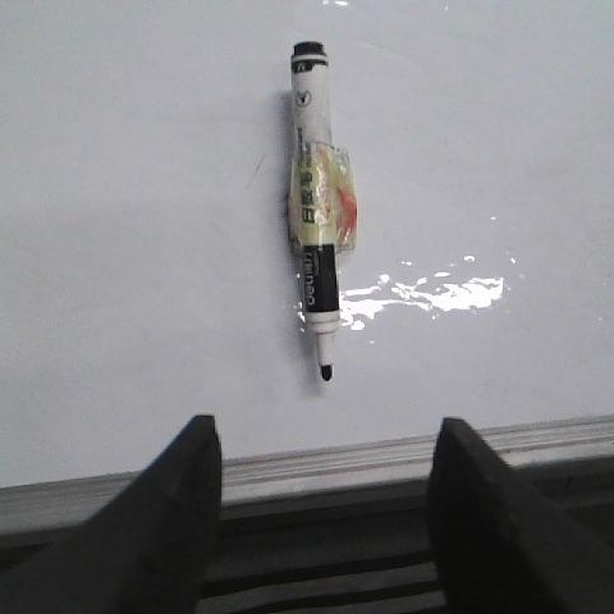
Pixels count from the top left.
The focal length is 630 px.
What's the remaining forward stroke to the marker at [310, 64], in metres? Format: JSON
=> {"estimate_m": 0.167}
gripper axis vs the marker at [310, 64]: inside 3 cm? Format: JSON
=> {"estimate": false}
